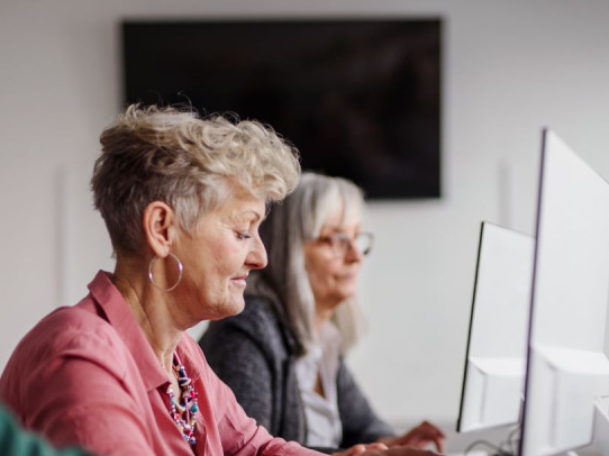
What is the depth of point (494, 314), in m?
1.846
